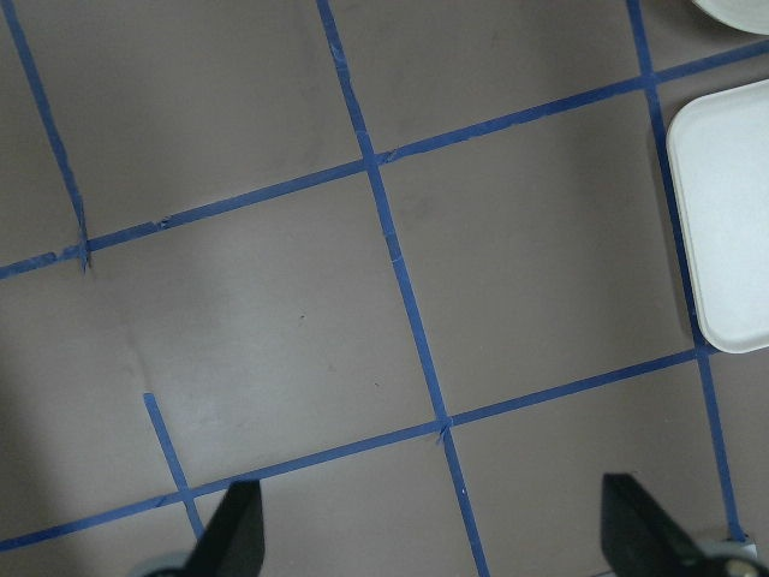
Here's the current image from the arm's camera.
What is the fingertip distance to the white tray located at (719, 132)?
0.444 m
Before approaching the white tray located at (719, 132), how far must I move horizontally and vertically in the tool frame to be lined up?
0.264 m to the right, then 0.153 m up
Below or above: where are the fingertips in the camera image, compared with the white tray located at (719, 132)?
below
